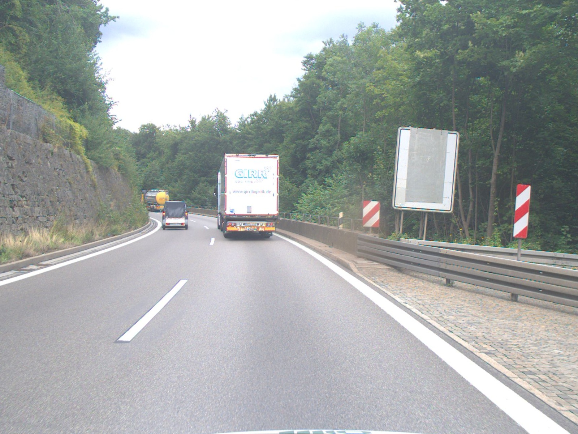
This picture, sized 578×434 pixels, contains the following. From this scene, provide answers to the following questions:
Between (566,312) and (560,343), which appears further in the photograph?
(566,312)

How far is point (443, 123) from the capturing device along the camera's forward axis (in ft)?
94.8

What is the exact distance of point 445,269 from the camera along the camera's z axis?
13.3m

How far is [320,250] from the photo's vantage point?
21244 mm

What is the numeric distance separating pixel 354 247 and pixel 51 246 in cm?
992

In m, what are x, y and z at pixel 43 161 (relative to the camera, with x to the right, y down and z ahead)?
(-9.22, -1.98, 21.99)

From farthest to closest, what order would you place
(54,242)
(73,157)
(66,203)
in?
(73,157) > (66,203) > (54,242)

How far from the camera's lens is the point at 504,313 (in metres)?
9.66

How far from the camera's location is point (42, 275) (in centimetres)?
1377

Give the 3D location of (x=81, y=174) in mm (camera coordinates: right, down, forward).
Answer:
(-9837, -1916, 27794)

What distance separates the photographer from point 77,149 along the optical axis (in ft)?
93.9

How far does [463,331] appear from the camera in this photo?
7.63 m

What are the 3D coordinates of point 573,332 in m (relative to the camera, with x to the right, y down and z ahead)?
(4.09, 1.58, 8.36)

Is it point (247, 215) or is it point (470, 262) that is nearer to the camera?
point (470, 262)

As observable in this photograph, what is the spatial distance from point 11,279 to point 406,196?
1174 centimetres

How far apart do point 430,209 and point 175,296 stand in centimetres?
1081

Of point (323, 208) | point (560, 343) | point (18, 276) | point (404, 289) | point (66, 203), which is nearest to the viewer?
point (560, 343)

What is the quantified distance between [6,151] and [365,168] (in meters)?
21.4

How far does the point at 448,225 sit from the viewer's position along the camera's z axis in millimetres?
27999

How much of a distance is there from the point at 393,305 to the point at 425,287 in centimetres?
292

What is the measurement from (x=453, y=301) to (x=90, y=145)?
86.1ft

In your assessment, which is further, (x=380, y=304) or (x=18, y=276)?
(x=18, y=276)

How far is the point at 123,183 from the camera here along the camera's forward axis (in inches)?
1653
